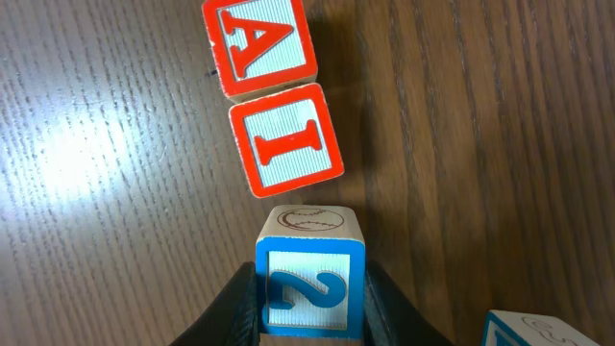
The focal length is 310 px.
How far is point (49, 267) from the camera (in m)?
0.125
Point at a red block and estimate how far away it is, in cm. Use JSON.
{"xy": [281, 123], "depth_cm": 9.0}
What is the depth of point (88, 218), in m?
0.124
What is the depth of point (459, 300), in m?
0.129
